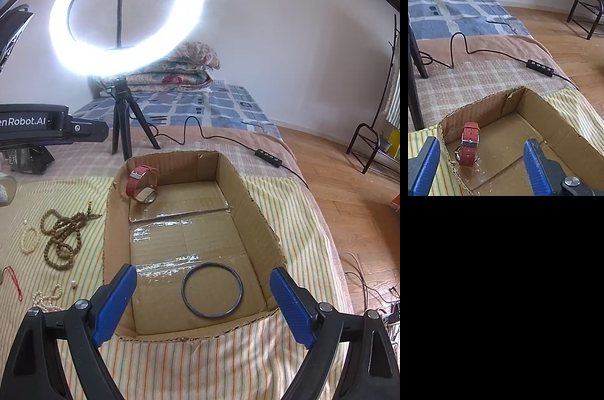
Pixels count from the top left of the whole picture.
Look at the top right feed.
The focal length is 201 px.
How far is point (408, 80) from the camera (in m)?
0.272
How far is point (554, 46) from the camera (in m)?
1.334
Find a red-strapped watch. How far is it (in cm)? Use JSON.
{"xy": [469, 143], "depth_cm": 23.4}
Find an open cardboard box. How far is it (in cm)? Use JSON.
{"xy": [570, 133], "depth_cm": 28.0}
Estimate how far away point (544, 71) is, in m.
0.471
